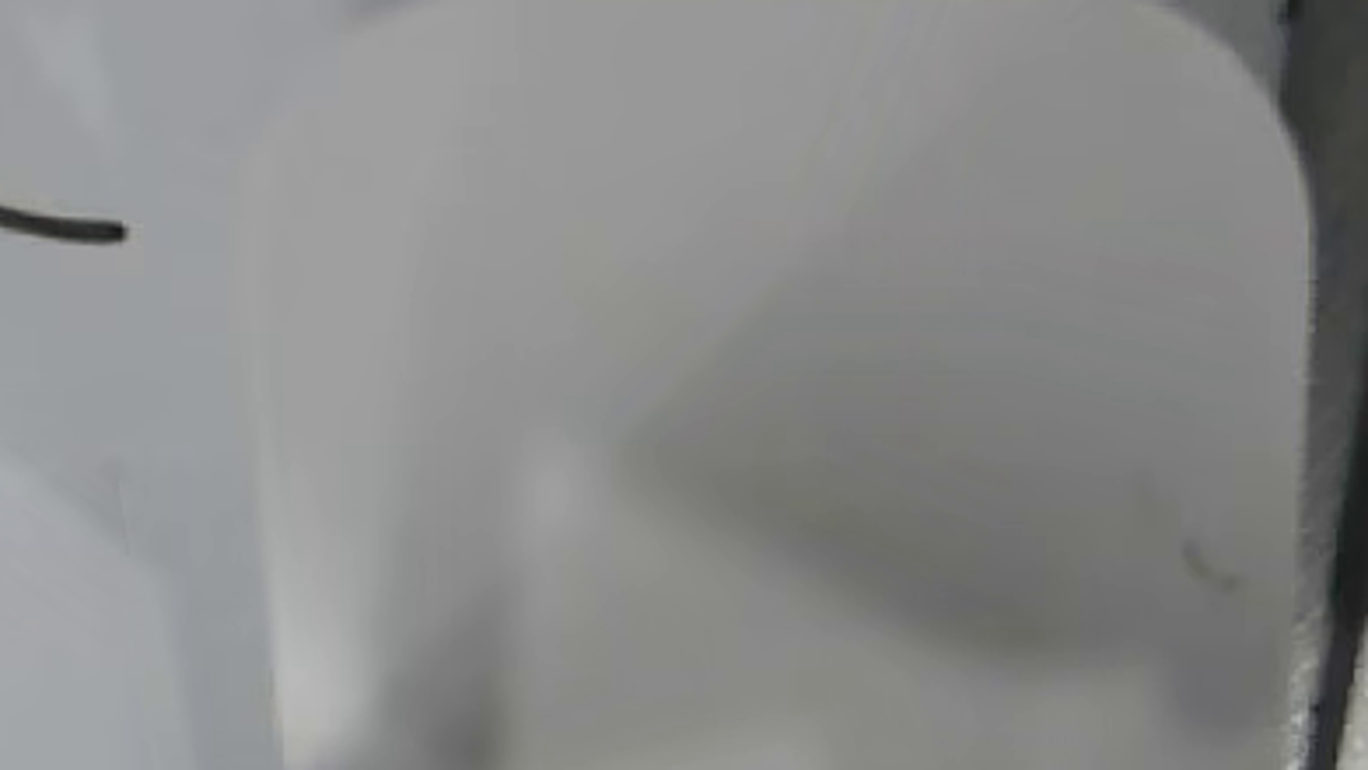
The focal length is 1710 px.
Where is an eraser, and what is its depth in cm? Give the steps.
Position in the image: (788, 547)
Edge pixels: (281, 715), (1285, 715)
Size in pixels = 1285 - 281 = 1004 px
Physical size ≈ 6.0 cm
Distance = focal length * physical size / size in pixels = 1710 * 6.0 / 1004 = 10.2 cm
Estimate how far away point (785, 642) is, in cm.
10.0
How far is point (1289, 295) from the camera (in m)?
0.097
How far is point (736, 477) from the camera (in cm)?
9.8
